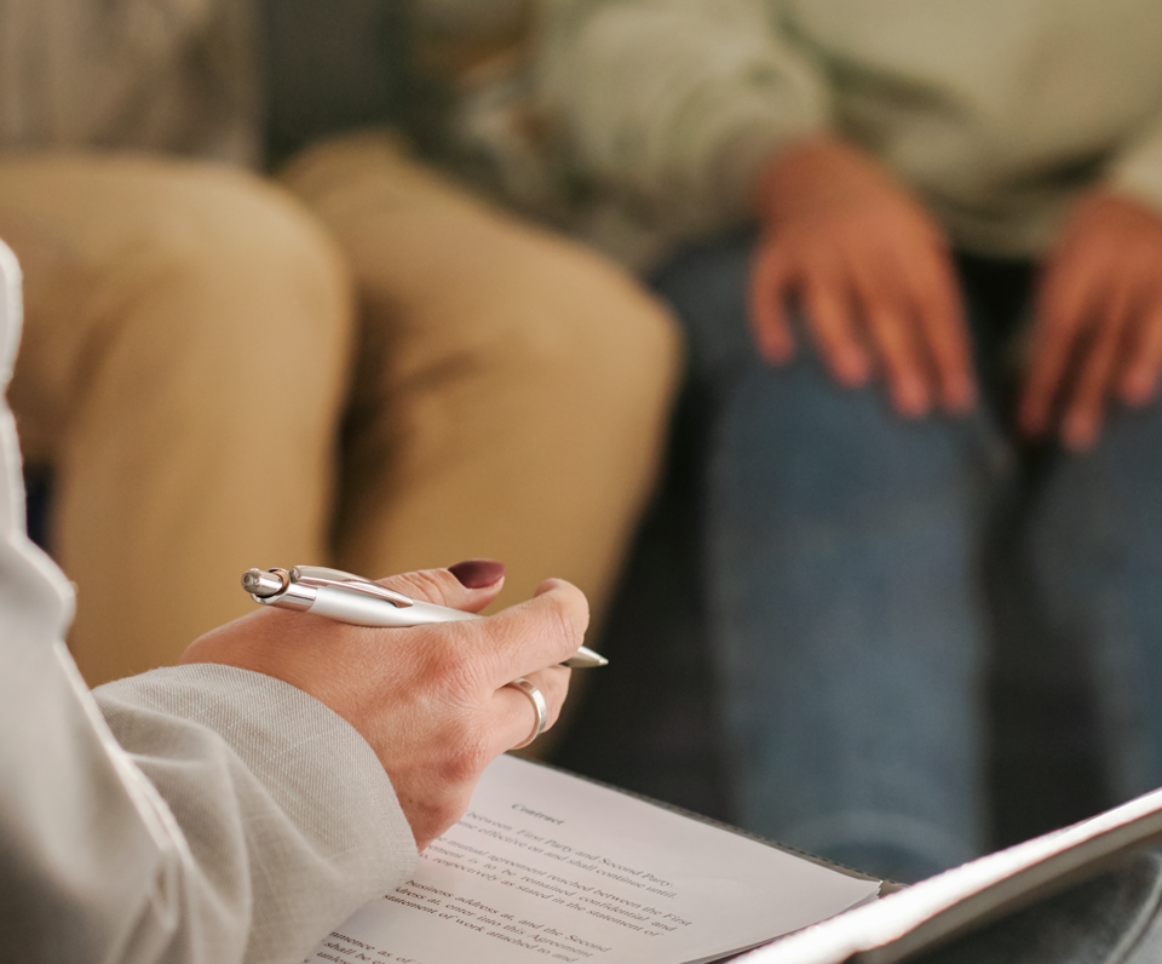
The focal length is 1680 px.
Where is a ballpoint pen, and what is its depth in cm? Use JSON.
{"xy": [358, 602], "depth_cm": 55.1}
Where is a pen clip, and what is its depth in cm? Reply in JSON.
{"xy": [347, 584], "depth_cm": 55.4}
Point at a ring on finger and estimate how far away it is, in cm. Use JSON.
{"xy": [536, 706], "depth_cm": 57.5}
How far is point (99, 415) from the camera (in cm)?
83.9
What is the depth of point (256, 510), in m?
0.819
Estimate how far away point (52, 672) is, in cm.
45.9
